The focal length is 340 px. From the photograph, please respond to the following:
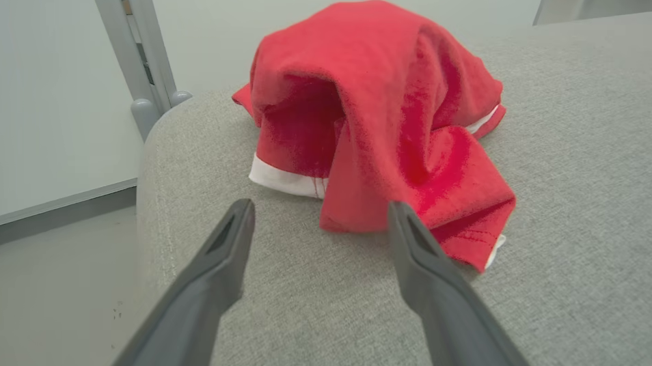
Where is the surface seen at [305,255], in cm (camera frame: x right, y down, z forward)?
(-1.1, 4.0, 18.3)

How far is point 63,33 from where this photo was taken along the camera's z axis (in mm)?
479

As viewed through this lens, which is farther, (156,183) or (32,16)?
(32,16)

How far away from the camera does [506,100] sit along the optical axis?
0.291 meters

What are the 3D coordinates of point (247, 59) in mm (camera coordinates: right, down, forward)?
(-151, -237, 633)

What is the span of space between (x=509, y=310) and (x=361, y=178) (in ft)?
0.292

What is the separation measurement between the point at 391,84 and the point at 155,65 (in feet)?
1.842

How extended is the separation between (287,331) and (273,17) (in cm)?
59.9

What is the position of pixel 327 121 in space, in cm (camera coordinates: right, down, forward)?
(0.1, -3.5, 19.0)

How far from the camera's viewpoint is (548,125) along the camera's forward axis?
26.1 centimetres

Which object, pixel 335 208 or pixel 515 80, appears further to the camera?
pixel 515 80

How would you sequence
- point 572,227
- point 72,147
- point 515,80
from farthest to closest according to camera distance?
1. point 72,147
2. point 515,80
3. point 572,227

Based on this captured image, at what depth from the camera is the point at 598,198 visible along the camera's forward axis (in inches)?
8.01

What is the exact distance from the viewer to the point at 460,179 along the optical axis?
0.169m

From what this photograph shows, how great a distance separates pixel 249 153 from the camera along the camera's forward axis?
0.857 ft

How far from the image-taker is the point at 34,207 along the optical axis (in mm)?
598

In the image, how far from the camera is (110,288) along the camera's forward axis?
1.846 ft

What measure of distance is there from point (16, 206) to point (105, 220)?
156mm

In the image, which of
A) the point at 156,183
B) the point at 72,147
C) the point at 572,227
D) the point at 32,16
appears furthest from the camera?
the point at 72,147

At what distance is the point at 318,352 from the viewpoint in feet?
0.486

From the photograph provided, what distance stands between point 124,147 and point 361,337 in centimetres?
63.4
